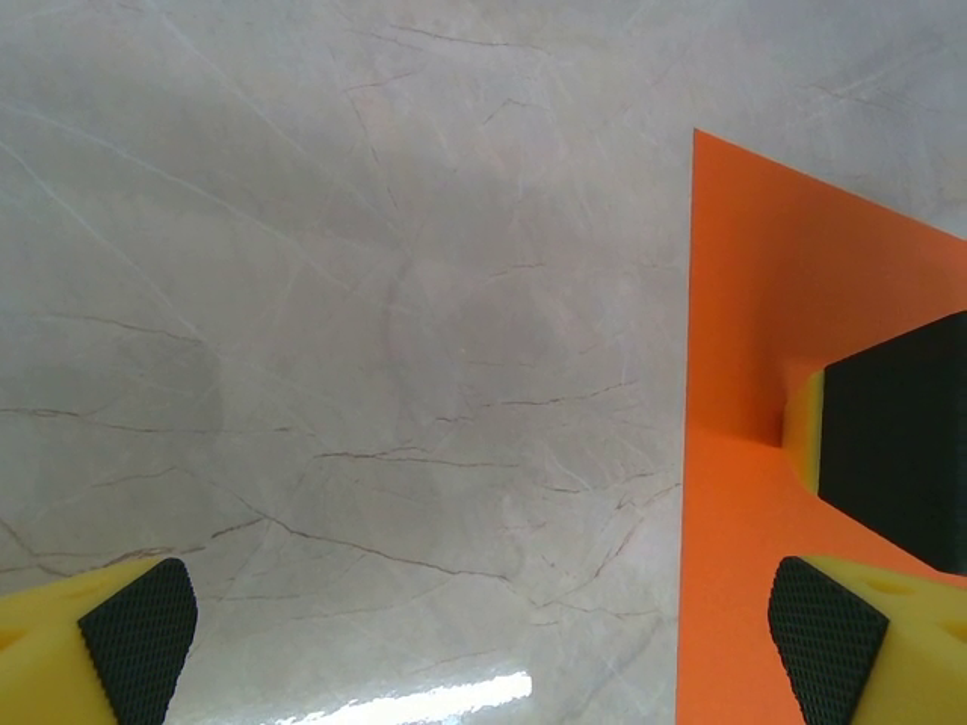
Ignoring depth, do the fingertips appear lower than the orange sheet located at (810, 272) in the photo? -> yes
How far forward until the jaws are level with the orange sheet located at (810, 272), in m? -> 0.133
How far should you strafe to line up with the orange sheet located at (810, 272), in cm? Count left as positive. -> -11.8
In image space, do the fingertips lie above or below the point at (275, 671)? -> above
